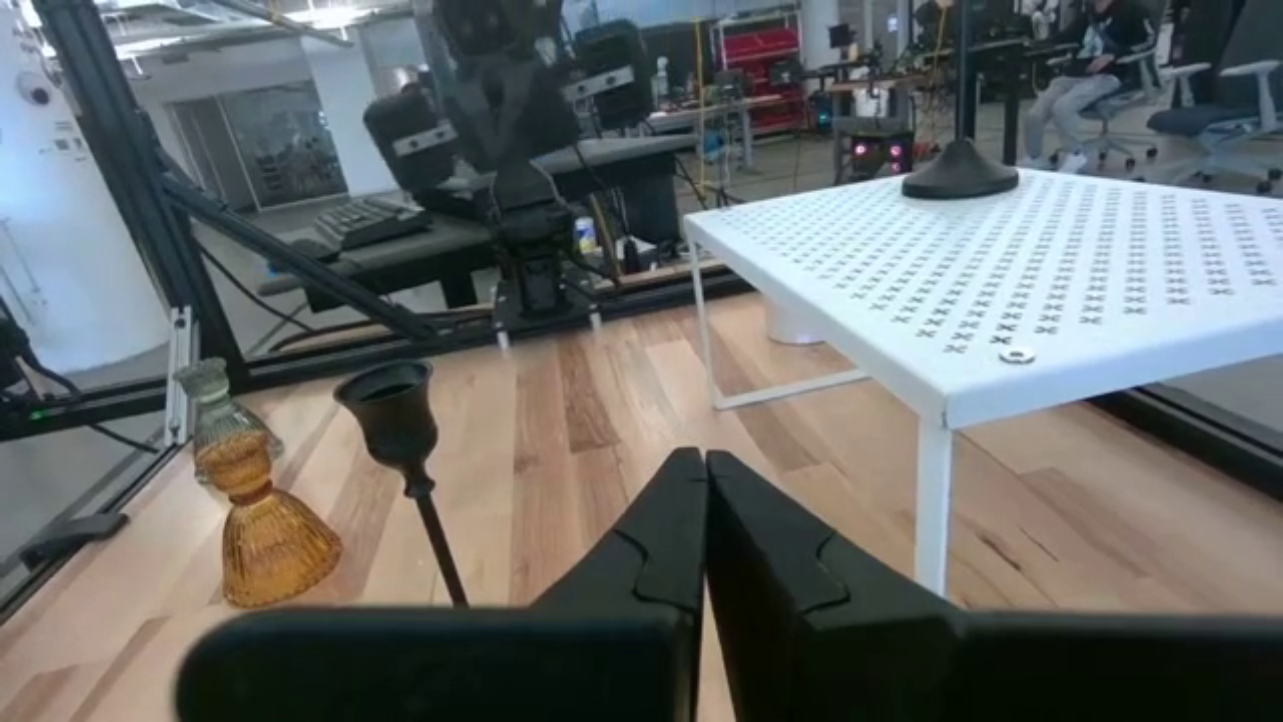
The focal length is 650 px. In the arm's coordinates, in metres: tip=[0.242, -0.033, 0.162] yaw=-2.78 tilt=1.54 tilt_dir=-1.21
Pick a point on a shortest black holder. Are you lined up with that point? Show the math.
Shortest black holder: at (965, 177)
Where the gripper would land, going straight down: below the image
Gap right in the image ≈ 0.181 m
Gap up in the image ≈ 0.306 m
Image right, in the arm's axes = (cos(yaw), sin(yaw)) = (cos(-2.78), sin(-2.78)) = (-0.935, -0.354)
Image up, in the arm's axes = (-sin(yaw), cos(yaw)) = (0.354, -0.935)
Move = gap right × image right + gap up × image up = 0.181 × (-0.935, -0.354) + 0.306 × (0.354, -0.935) = (-0.061, -0.350) m
Target = tip + move = (0.242, -0.033) + (-0.061, -0.350) = (0.181, -0.383) m
Length of the move = √((-0.061)² + (-0.350)²) = 0.355 m
Lined up (within 0.02 m)? 0.355 ≥ 0.02, so no
